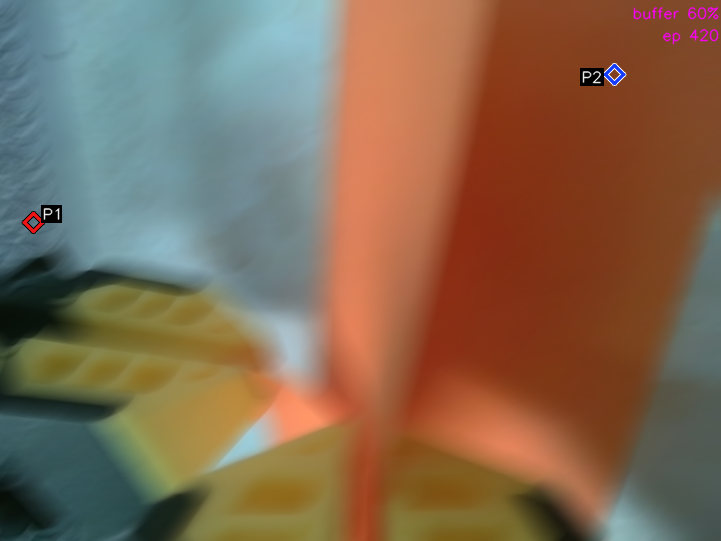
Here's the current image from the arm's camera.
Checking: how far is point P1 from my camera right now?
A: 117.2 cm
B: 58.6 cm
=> B
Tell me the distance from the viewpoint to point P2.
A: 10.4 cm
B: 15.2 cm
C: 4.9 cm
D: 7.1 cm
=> D
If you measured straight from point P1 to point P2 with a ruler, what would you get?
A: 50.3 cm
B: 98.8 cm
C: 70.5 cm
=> C
